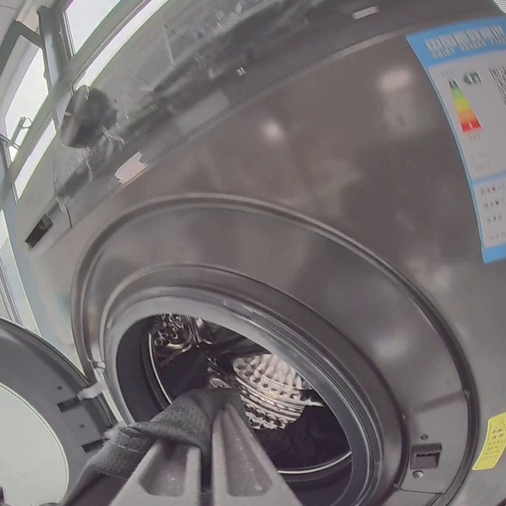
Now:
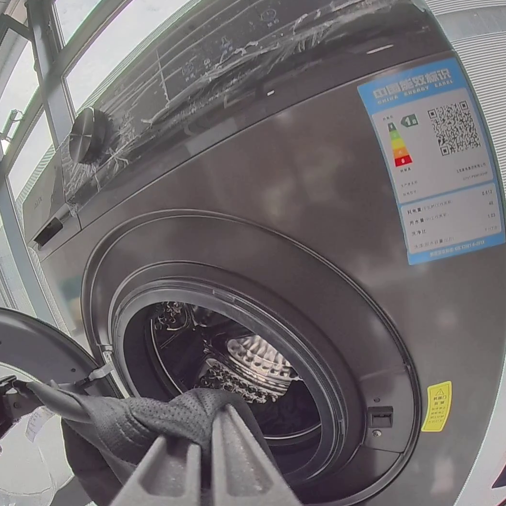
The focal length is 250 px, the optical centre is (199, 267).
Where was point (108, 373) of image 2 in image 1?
[100, 393]
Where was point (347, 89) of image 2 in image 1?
[393, 40]
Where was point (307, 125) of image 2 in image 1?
[350, 81]
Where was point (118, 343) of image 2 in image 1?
[110, 360]
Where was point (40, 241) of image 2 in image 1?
[31, 242]
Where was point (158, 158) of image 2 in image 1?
[160, 134]
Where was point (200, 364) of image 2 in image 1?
[203, 385]
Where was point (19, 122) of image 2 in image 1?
[27, 129]
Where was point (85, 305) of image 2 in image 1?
[75, 314]
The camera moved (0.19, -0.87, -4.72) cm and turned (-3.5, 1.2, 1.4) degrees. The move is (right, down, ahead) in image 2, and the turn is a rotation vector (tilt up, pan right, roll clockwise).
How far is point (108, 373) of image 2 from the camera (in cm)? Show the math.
Match in image 1: (100, 393)
Lens distortion: too large to triangulate
Depth by eye ≈ 39.6 cm
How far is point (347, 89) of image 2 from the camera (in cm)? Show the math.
Match in image 1: (393, 40)
Lens distortion: too large to triangulate
Depth by eye ≈ 11.3 cm
